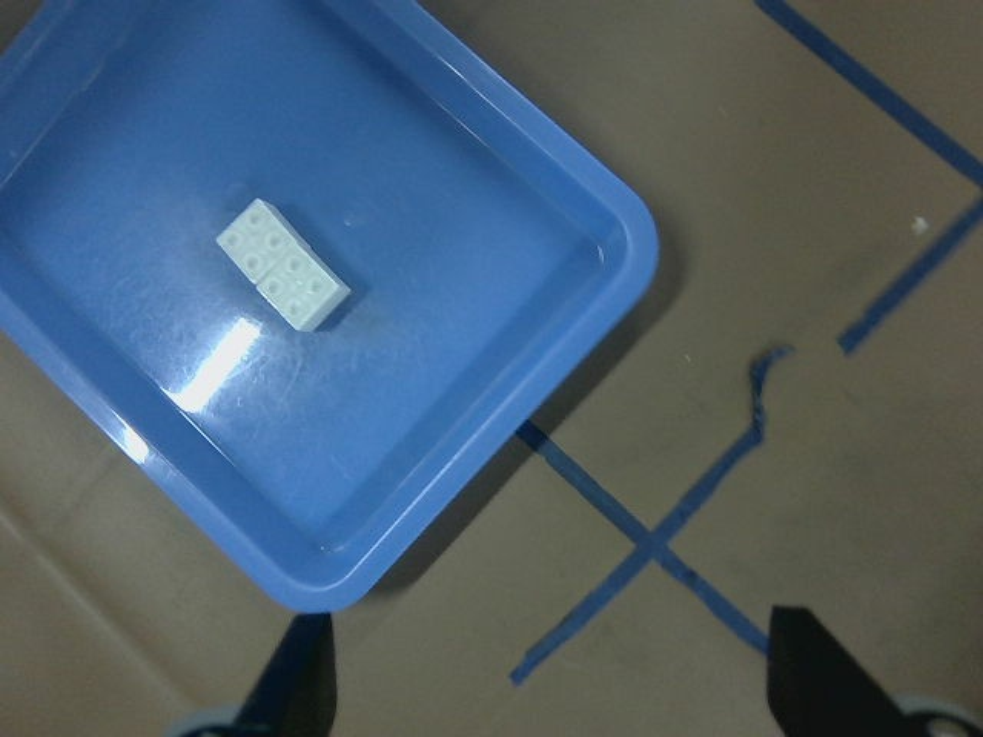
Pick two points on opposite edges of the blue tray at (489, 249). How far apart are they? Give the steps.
Physical size ≈ 26.3 cm
Opposite edges: (93, 419), (450, 34)
Apparent size = sqrt((450 - 93)^2 + (419 - 34)^2) = 525 px
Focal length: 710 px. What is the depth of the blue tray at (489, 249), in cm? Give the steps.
Distance = focal length * physical size / apparent size = 710 * 26.3 / 525 = 35.6 cm
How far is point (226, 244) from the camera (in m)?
0.368
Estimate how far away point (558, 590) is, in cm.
36.5
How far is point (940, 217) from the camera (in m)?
0.340
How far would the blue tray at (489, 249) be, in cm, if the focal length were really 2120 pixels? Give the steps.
Distance = focal length * physical size / apparent size = 2120 * 26.3 / 525 = 106.2 cm
